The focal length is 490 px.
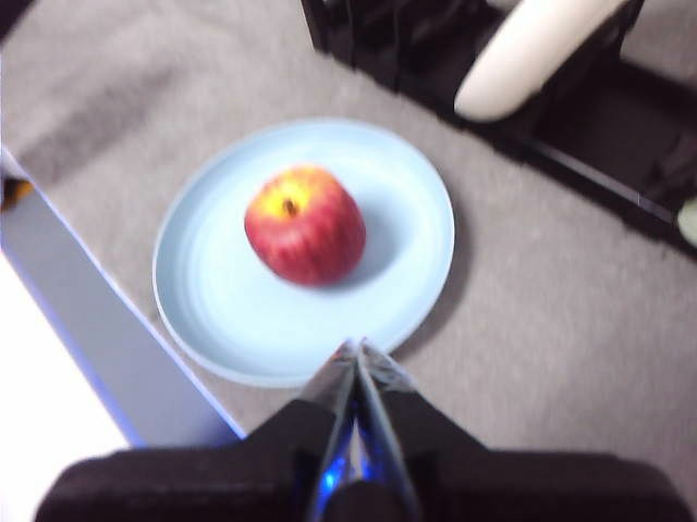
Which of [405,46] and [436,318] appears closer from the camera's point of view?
[436,318]

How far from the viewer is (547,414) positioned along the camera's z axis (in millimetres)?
267

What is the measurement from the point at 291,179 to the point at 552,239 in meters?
0.171

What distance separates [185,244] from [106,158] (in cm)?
13.3

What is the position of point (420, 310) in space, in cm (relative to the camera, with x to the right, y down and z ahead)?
(3.8, 3.0, 28.9)

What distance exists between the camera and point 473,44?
41.1 centimetres

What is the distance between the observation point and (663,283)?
0.960 ft

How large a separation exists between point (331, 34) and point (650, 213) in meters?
0.283

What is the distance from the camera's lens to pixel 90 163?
41.3cm

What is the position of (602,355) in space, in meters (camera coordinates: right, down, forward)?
(0.138, 0.054, 0.278)

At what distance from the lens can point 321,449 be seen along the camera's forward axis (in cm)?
8.0

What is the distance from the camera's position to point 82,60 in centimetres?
48.6

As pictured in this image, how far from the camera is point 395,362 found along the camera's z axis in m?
0.295

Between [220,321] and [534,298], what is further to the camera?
[220,321]

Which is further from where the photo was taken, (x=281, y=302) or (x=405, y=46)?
(x=405, y=46)

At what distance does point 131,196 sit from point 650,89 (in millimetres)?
395

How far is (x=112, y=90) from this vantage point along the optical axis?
0.455 metres
